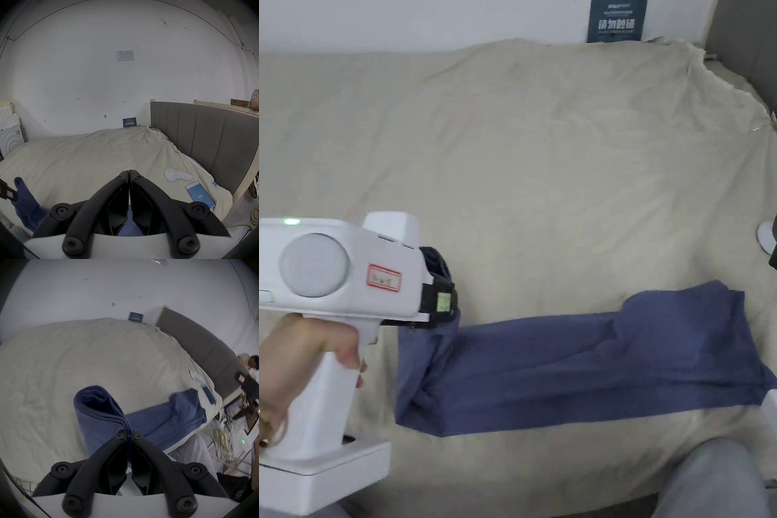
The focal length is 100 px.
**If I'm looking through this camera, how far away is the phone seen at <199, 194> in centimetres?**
about 24.6 centimeters

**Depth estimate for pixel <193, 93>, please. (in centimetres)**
about 128.2 centimeters

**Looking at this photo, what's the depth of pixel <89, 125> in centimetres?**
about 121.2 centimeters

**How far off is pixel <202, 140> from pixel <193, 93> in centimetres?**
about 132.2 centimeters

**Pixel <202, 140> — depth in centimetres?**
about 36.5 centimeters

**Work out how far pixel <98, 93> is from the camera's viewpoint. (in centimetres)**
about 111.9 centimeters

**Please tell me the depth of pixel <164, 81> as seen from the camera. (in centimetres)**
about 117.8 centimeters

